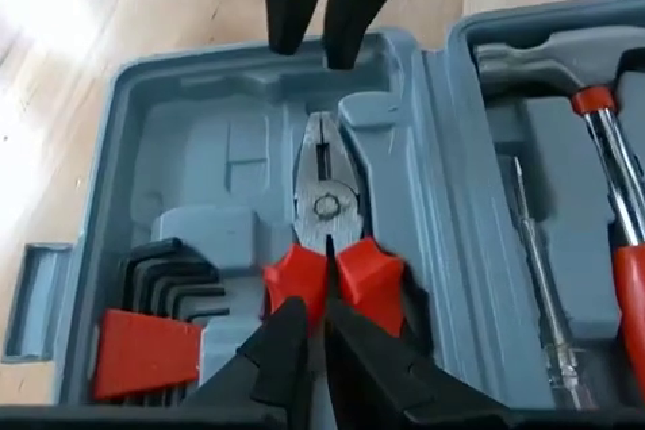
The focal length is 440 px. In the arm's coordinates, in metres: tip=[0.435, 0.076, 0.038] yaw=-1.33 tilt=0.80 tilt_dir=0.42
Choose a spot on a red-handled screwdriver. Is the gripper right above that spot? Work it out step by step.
Red-handled screwdriver: at (626, 264)
Where the gripper would land: (322, 343)
Gap right in the picture ≈ 0.090 m
Gap up in the picture ≈ 0.019 m
Picture right, in the arm's axes = (cos(yaw), sin(yaw)) = (cos(-1.33), sin(-1.33)) = (0.238, -0.971)
Picture up, in the arm's axes = (-sin(yaw), cos(yaw)) = (0.971, 0.238)
Move = gap right × picture right + gap up × picture up = 0.090 × (0.238, -0.971) + 0.019 × (0.971, 0.238) = (0.040, -0.083) m
Goal = tip + move = (0.435, 0.076) + (0.040, -0.083) = (0.475, -0.007) m
Length of the move = √(0.040² + (-0.083)²) = 0.092 m
Lined up (within 0.02 m)? 0.092 ≥ 0.02, so no
